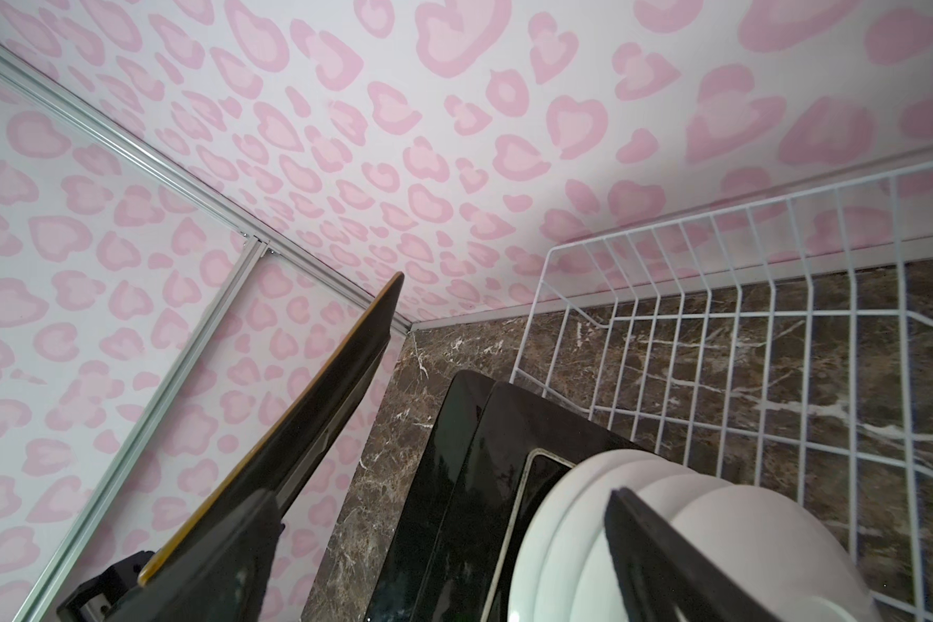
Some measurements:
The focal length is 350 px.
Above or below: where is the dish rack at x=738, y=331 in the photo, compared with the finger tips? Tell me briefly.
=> In the photo, the dish rack at x=738, y=331 is above the finger tips.
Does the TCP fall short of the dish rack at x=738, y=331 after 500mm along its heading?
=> nope
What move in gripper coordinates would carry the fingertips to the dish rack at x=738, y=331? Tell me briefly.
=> Move the gripper 309mm to the right, 96mm down and 258mm forward.
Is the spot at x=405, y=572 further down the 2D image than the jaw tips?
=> Yep.
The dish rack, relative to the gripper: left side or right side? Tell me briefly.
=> The dish rack is positioned to the gripper's right.
